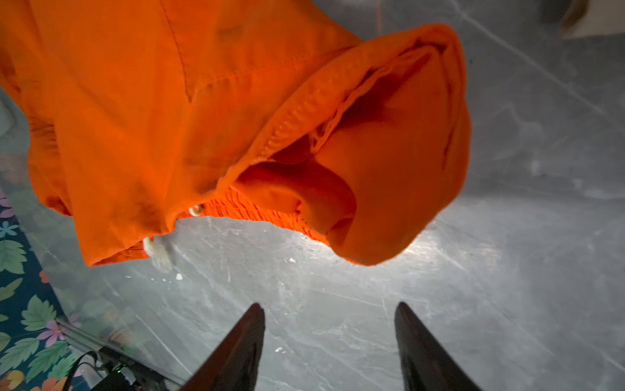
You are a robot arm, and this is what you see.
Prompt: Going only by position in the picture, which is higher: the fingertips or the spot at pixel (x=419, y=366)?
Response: The fingertips

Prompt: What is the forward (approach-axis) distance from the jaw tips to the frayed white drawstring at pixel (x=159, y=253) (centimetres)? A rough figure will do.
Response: Roughly 14 cm

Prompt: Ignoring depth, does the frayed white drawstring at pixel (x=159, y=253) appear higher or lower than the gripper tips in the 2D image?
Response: Higher

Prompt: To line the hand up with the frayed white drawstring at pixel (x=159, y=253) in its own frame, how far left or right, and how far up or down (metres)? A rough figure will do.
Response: Left: 0.20 m / down: 0.09 m

